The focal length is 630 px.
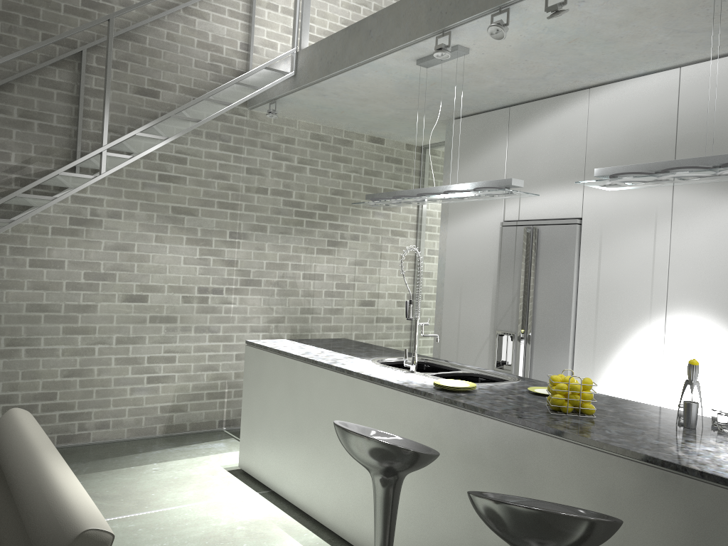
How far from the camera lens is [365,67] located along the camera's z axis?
177 inches

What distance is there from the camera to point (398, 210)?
274 inches

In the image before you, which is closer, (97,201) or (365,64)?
(365,64)

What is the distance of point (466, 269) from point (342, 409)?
2.31 meters

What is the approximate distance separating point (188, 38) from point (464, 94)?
2478 mm

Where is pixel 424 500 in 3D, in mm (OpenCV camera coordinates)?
(294, 1100, 3053)

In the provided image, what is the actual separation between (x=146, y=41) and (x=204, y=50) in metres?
0.51

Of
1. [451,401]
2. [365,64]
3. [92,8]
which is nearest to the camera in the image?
[451,401]

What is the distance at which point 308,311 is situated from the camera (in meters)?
6.35

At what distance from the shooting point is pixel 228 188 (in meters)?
5.80

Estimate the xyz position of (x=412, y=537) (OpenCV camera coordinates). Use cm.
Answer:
(24, 131, 311)

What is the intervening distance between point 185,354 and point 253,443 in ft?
4.64

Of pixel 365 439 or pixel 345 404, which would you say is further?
pixel 345 404

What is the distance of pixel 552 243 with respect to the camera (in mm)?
4775

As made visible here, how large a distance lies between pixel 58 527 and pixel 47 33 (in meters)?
4.19

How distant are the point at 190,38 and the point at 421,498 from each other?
14.4 feet

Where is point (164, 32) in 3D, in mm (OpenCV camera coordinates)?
(-1711, -2065, 5411)

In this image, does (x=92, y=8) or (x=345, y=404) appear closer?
(x=345, y=404)

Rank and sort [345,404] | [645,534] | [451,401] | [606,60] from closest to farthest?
[645,534]
[451,401]
[345,404]
[606,60]

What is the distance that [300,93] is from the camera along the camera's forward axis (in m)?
5.26

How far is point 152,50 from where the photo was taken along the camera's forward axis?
17.6 ft

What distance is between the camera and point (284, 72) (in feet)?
16.8

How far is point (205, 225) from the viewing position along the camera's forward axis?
18.7 ft
